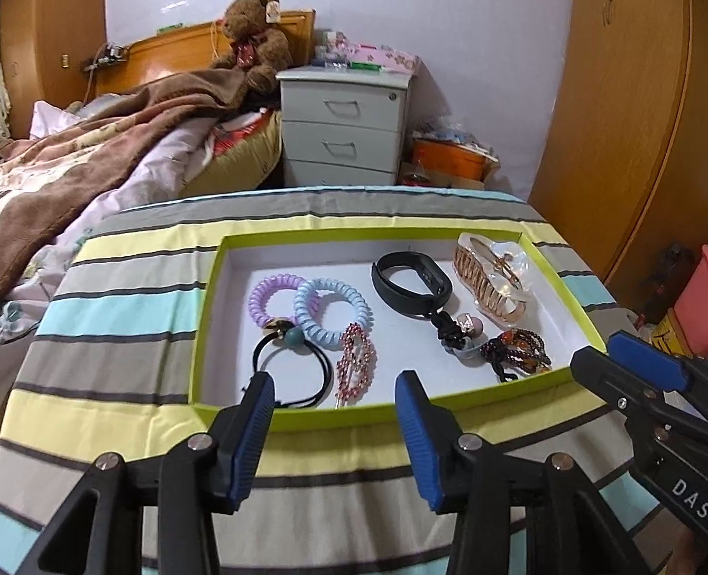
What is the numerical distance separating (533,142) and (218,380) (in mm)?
1529

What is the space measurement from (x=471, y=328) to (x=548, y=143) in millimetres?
1356

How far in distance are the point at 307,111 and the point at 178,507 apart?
3.454 feet

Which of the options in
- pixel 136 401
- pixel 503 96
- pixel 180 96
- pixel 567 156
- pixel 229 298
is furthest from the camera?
pixel 503 96

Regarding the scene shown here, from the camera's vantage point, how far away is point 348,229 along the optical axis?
0.262m

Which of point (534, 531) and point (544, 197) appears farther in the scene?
point (544, 197)

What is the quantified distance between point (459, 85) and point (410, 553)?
146.9cm

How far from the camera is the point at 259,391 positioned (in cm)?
10.1

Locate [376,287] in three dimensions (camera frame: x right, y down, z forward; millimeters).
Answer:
(17, 0, 248)

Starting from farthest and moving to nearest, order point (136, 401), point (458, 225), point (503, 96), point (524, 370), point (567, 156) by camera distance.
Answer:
point (503, 96) > point (567, 156) > point (458, 225) > point (524, 370) > point (136, 401)

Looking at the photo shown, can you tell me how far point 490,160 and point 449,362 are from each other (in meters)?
1.155

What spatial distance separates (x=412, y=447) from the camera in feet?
0.300

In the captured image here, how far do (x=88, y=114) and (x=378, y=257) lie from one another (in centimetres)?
172.0

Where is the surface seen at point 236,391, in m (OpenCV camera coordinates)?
(-0.070, 0.063, 0.179)

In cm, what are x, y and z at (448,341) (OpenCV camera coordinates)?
(6.4, 3.6, 21.3)

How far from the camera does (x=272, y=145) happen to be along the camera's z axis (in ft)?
3.167

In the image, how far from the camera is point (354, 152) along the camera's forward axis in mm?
979

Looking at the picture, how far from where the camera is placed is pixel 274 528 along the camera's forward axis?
0.416ft

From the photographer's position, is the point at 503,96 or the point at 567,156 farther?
the point at 503,96

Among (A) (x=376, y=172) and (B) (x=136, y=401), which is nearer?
(B) (x=136, y=401)

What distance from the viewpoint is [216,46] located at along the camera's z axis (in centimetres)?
112.4

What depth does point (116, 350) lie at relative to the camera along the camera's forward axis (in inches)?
7.47

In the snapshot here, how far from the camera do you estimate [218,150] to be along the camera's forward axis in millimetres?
782
